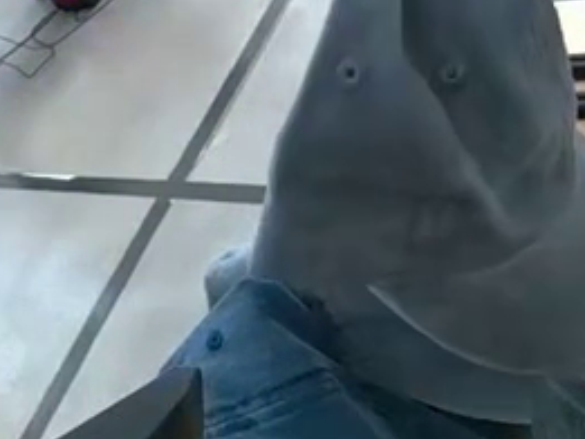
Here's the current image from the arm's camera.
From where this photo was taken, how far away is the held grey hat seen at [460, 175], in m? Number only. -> 0.25
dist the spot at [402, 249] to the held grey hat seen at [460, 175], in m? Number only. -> 0.04
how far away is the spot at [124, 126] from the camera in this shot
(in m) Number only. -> 2.76
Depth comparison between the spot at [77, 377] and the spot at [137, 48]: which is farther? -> spot at [137, 48]
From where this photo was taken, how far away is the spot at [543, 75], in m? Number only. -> 0.26
